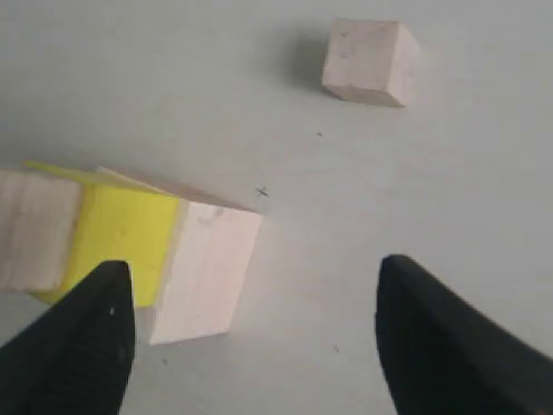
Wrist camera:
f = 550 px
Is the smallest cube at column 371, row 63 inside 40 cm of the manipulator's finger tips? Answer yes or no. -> Yes
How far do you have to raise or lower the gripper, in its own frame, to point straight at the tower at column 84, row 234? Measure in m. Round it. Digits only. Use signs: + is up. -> -0.06
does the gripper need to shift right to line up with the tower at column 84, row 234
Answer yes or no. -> No
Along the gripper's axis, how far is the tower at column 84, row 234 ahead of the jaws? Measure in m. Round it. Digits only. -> 0.13
